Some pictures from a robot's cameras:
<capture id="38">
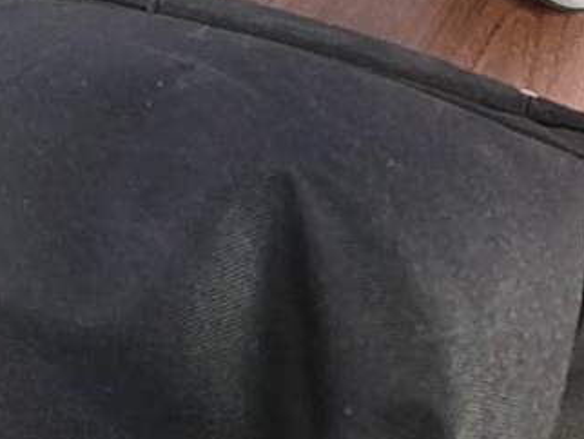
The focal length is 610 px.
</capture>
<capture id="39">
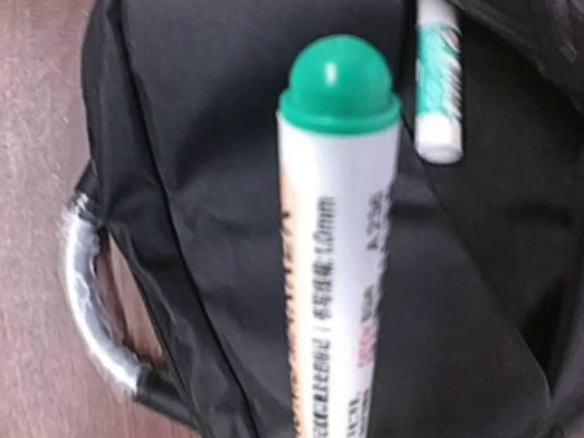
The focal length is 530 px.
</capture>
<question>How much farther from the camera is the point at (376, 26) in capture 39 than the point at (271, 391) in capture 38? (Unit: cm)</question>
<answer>6 cm.</answer>
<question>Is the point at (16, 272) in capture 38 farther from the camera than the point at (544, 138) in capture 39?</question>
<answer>Nope.</answer>
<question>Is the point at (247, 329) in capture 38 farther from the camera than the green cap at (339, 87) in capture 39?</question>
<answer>Yep.</answer>
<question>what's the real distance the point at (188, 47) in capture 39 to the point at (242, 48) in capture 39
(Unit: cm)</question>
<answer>Approximately 2 cm.</answer>
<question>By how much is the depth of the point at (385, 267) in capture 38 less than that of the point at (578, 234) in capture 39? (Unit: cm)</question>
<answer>3 cm.</answer>
